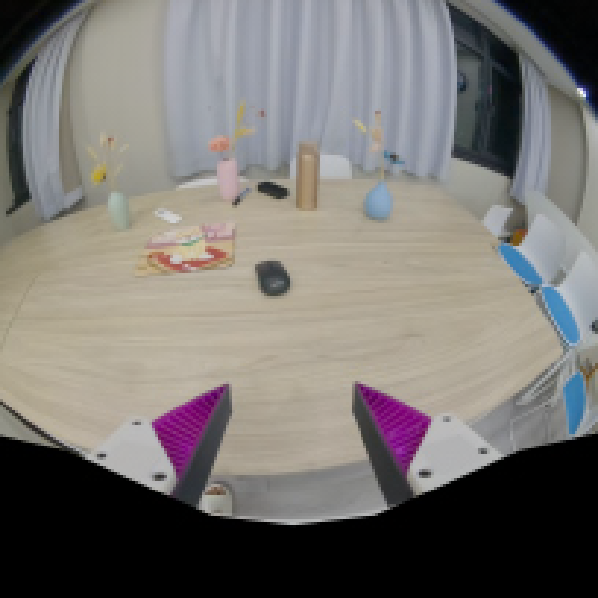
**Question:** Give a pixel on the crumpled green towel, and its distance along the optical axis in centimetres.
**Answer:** not in view

**Question:** The spot at <277, 303> or the green vase, which one's closer?
**Answer:** spot at <277, 303>

**Question:** If I'm looking through this camera, how far away is the spot at <256, 174>? [centimetres] A rough figure will do.
**Answer:** 134

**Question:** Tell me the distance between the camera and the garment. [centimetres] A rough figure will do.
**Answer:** no garment visible

**Question:** Locate the pink bottle with one point.
**Answer:** <230, 180>

**Question:** Measure how far the round light wooden table at <318, 347> and the spot at <95, 189> are from each other. [centimetres] A rough figure will do.
**Answer:** 168

**Question:** What is the distance between the camera and the brown cylinder? [centimetres] A rough figure will do.
**Answer:** 68

